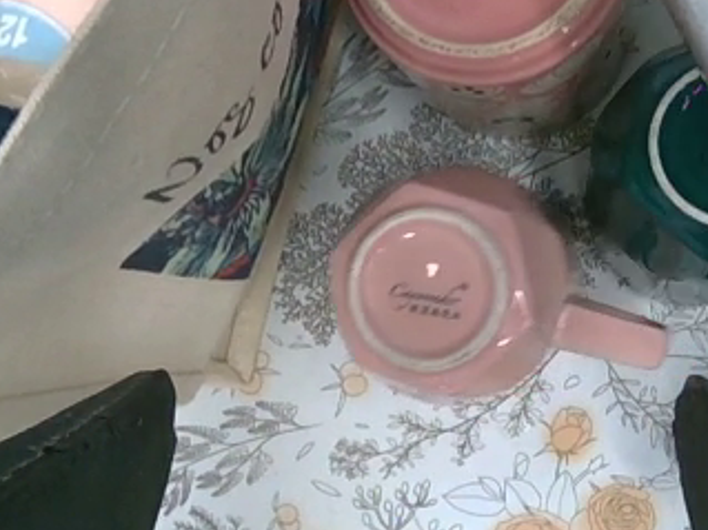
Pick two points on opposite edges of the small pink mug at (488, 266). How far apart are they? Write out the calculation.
True size ≈ 7.1 cm
Edge pixels: (470, 167), (511, 389)
Apparent size = sqrt((511 - 470)^2 + (389 - 167)^2) = 226 px
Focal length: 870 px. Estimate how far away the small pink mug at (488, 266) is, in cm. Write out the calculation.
Depth = focal length * true size / apparent size = 870 * 7.1 / 226 = 27.3 cm
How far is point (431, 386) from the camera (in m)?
0.258
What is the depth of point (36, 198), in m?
0.142
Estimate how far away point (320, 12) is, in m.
0.267
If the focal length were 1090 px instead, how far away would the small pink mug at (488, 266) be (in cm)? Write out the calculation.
Depth = focal length * true size / apparent size = 1090 * 7.1 / 226 = 34.2 cm
